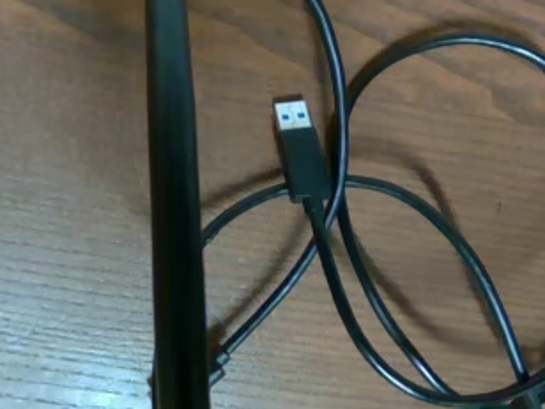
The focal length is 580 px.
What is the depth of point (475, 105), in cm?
23.6
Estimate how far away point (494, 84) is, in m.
0.236
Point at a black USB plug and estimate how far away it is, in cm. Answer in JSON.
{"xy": [299, 142], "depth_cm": 21.8}
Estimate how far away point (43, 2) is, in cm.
19.6
